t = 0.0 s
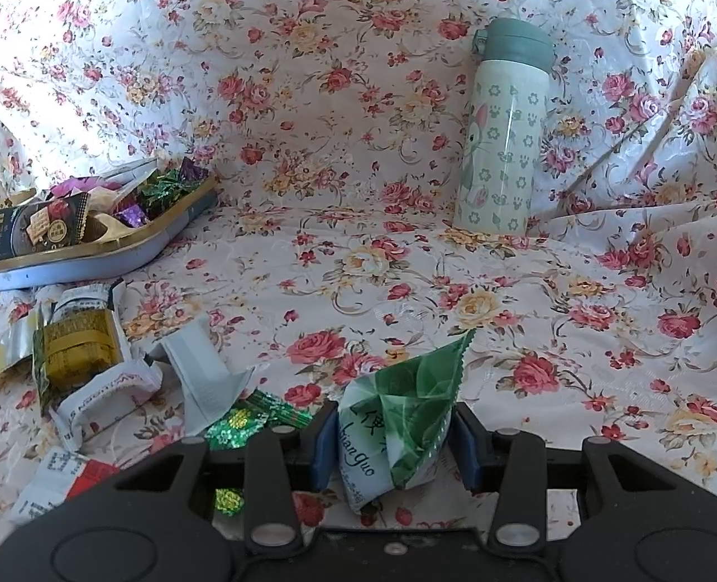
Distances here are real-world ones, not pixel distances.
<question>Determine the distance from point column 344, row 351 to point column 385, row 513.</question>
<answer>0.092 metres</answer>
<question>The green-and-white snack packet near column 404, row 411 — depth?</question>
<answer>0.114 metres</answer>
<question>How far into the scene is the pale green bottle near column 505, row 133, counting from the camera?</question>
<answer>0.295 metres</answer>
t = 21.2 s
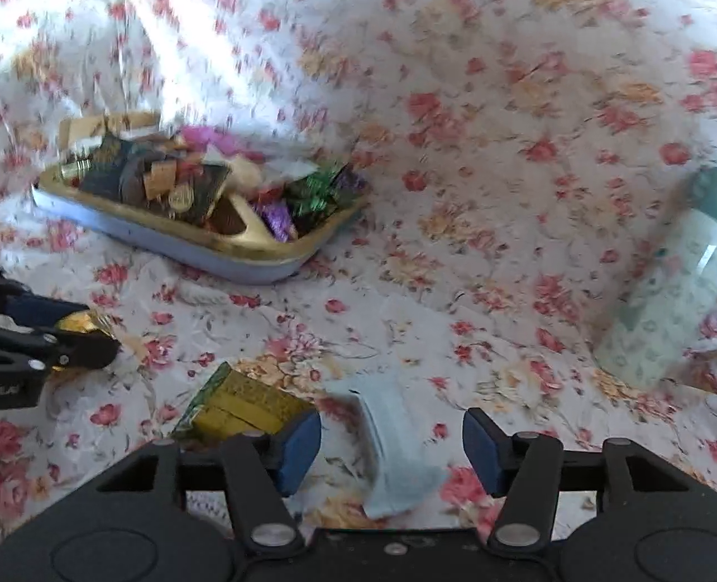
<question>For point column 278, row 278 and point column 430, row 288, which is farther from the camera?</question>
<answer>point column 430, row 288</answer>
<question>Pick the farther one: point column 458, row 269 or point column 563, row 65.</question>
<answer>point column 458, row 269</answer>
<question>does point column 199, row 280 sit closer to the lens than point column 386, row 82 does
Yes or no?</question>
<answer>yes</answer>
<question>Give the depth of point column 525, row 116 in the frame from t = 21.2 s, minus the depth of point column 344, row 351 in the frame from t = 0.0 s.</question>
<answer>0.090 metres</answer>
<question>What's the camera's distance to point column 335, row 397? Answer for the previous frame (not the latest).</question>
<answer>0.179 metres</answer>
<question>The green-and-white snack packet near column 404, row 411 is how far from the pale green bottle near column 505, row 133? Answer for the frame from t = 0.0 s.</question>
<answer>0.260 metres</answer>
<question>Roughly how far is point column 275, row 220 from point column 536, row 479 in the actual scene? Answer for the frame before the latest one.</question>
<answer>0.324 metres</answer>
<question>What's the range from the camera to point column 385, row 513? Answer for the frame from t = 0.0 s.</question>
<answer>0.127 metres</answer>
